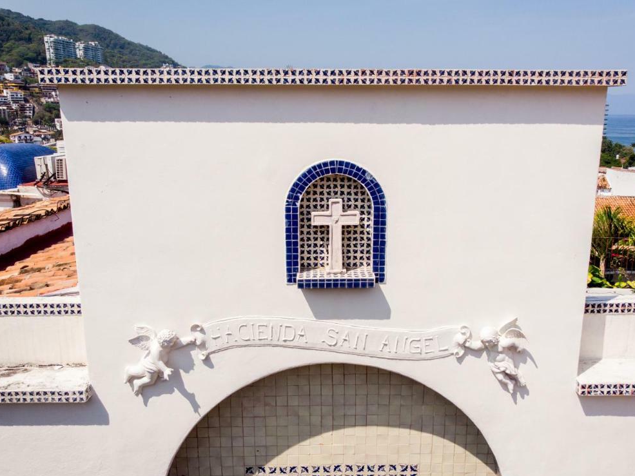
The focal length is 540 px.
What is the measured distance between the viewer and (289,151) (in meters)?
4.41

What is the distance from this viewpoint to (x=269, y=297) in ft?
15.2

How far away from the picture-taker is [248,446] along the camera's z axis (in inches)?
207

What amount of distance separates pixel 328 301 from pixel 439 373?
47.1 inches

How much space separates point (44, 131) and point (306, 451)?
6870cm

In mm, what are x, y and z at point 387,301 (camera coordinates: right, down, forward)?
(602, 548, 4606)

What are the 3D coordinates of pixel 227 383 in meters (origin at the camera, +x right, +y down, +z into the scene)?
(-0.79, 1.28, 4.76)

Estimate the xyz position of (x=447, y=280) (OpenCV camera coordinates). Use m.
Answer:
(1.12, 0.36, 4.59)

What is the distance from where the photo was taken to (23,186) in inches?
513

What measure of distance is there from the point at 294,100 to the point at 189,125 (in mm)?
865

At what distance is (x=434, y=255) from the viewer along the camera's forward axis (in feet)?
15.0

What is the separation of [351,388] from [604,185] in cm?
2157

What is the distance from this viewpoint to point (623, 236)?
7.18 m

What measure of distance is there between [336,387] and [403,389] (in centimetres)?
65

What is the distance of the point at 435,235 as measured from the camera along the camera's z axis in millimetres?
4522

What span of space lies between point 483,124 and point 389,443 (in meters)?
3.15

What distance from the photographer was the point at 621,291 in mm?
5390

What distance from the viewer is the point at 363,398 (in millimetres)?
5148
